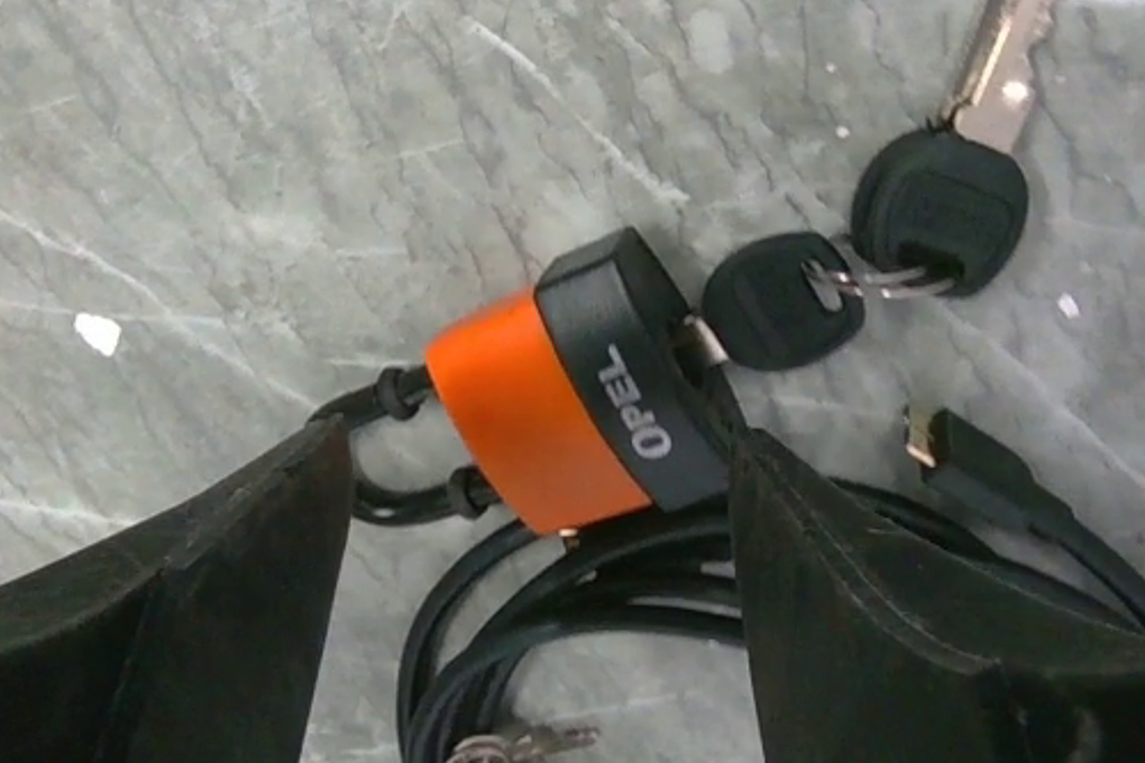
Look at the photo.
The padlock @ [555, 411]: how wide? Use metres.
Roughly 0.041 m
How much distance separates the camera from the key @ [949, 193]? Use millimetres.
Roughly 150 mm
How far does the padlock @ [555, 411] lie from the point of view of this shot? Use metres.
Roughly 0.164 m
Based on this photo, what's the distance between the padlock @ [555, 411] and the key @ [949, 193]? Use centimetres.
Roughly 7.0 cm
